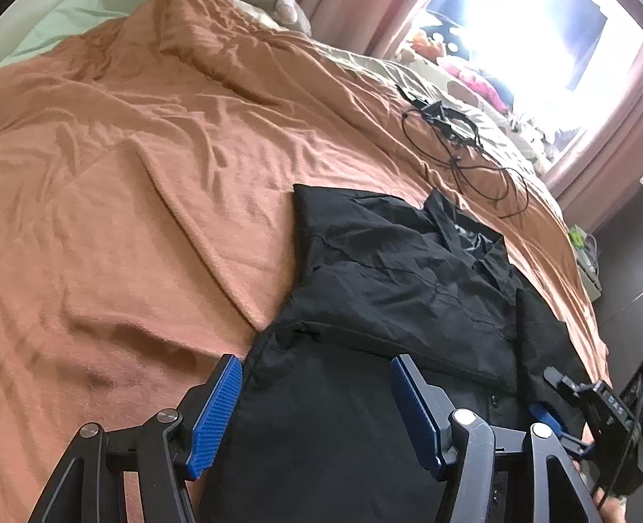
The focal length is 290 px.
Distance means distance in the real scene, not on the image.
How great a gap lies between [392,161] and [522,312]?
1.077ft

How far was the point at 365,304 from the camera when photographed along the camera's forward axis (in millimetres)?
222

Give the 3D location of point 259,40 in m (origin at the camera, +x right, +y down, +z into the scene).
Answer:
(-0.126, -0.475, 0.471)

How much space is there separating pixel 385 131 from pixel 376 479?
0.53 metres

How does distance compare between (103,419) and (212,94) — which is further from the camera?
(212,94)

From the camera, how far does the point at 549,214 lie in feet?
2.02

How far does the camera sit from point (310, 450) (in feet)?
0.48

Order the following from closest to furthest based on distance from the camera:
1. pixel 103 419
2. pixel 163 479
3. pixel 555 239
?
pixel 163 479
pixel 103 419
pixel 555 239

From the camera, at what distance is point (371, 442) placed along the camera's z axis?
16.4 centimetres

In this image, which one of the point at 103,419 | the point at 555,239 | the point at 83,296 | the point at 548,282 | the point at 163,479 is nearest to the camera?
the point at 163,479

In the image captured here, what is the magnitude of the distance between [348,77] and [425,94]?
487 mm

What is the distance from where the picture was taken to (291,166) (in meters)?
0.36

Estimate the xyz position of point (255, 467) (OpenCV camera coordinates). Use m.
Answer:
(-0.037, 0.113, 0.127)

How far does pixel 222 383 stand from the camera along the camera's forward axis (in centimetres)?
9.2

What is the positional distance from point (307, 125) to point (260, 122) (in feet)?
0.29

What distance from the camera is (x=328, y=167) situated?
39.4 centimetres

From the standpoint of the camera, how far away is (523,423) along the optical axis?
0.23 metres

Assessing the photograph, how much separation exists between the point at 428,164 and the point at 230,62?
0.43 m

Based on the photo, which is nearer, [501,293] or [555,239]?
[501,293]

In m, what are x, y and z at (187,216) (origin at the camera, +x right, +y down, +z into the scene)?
(-0.114, -0.040, 0.226)

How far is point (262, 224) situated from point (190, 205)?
73 mm

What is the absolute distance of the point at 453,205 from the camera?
1.444ft

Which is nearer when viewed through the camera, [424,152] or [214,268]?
[214,268]
